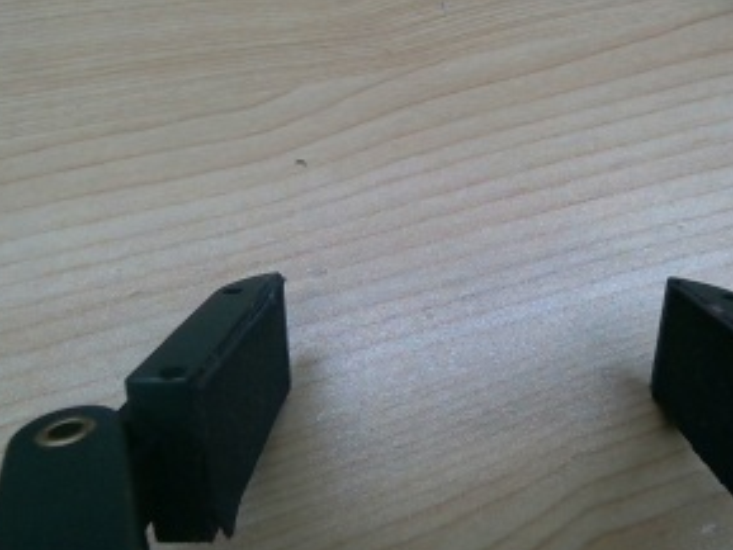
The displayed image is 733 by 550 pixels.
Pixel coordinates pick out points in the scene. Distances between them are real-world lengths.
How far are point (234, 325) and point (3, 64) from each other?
13.3cm

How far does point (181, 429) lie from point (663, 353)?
0.076 m

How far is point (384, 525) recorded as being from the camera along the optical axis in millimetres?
97

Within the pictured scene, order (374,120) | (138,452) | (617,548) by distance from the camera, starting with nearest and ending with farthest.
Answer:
(138,452)
(617,548)
(374,120)

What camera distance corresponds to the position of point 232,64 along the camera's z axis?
156 mm

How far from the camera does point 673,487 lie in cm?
9.5

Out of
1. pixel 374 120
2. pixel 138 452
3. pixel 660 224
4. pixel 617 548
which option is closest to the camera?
pixel 138 452

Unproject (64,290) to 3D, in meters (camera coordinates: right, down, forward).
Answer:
(-0.065, 0.003, 0.125)

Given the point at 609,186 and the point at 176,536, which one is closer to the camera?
the point at 176,536

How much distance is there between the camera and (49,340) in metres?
0.119

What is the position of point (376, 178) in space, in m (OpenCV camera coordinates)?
(0.003, -0.023, 0.134)

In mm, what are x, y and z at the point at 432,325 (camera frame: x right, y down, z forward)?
(14, 11, 114)

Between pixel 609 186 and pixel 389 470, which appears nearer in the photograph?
pixel 389 470

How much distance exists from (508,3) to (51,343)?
0.149 meters

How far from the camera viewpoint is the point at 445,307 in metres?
0.116

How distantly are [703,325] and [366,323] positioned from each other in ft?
0.209

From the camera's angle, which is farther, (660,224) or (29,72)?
(29,72)

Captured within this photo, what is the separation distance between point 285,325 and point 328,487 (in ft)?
0.104

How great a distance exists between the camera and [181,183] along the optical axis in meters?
0.137

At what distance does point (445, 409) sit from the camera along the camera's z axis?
0.106 m

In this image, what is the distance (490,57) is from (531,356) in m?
0.088

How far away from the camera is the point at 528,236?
0.123 meters

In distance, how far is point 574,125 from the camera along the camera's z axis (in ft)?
0.451
